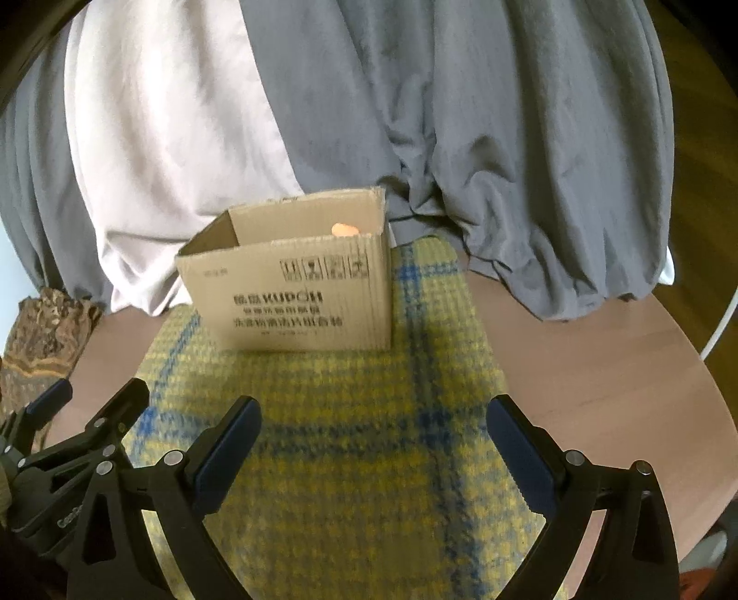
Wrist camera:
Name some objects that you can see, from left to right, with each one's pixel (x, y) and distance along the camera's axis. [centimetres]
cardboard box: [310, 272], 25.8 cm
orange object: [338, 229], 35.5 cm
yellow blue plaid cloth: [366, 475], 22.2 cm

